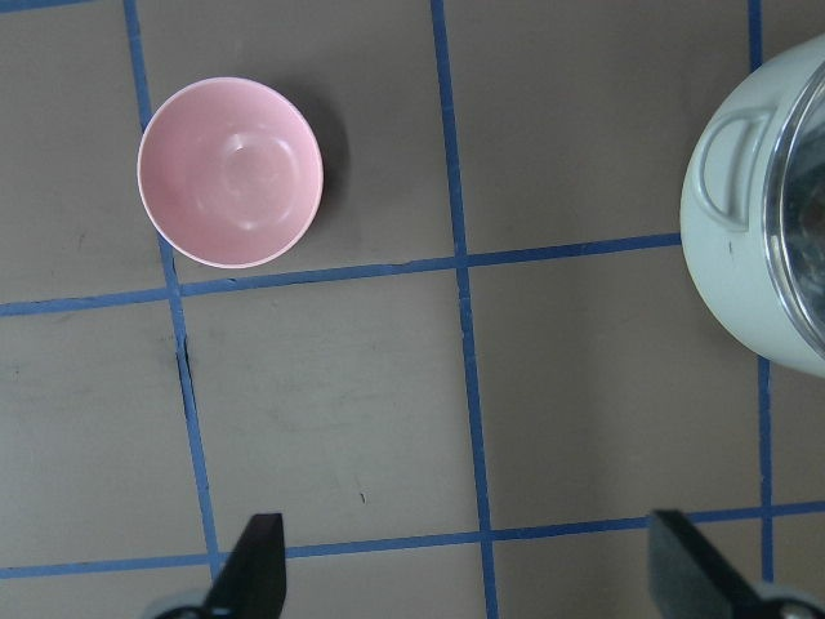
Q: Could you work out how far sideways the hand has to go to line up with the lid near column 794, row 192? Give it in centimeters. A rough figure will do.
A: Right 22 cm.
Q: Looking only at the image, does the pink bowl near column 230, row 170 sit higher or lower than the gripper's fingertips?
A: Higher.
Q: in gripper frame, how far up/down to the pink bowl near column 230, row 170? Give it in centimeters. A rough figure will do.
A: Up 14 cm.
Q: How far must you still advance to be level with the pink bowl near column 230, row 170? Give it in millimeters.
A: 330 mm.
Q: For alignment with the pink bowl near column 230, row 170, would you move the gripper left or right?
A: Left.
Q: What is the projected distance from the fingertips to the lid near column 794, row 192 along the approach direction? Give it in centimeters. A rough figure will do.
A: 21 cm.
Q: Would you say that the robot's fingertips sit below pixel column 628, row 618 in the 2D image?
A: No.
